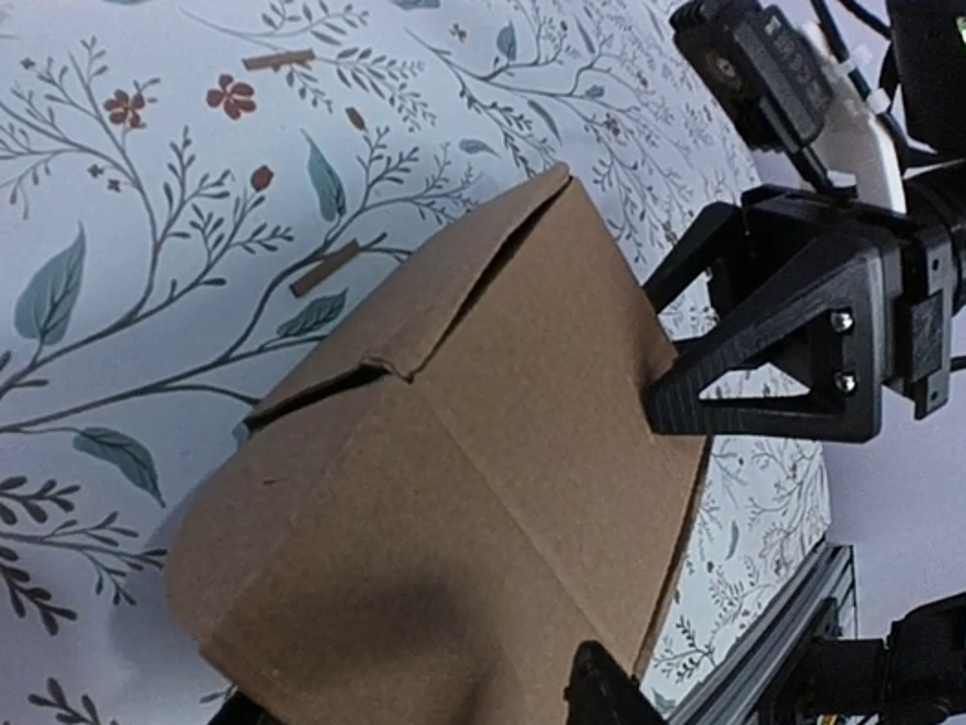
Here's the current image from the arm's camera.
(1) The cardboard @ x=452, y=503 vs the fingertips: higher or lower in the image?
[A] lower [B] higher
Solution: B
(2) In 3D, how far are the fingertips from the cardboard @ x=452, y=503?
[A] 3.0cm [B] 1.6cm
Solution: A
